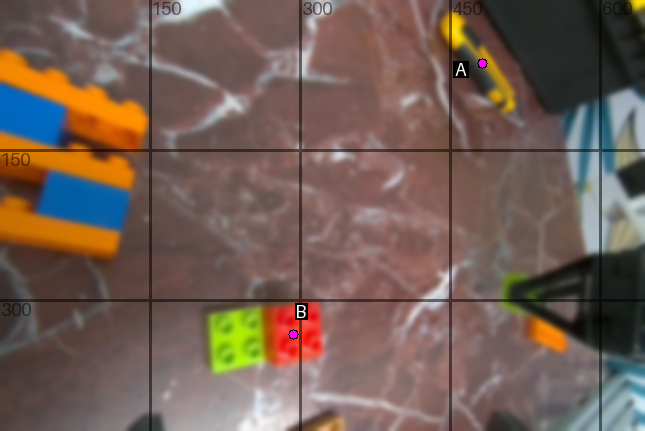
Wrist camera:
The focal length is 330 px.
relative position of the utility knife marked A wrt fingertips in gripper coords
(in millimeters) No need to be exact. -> right: 186, up: 82 and forward: 370
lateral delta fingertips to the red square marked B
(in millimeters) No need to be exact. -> left: 18
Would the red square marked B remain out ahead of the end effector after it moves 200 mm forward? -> no
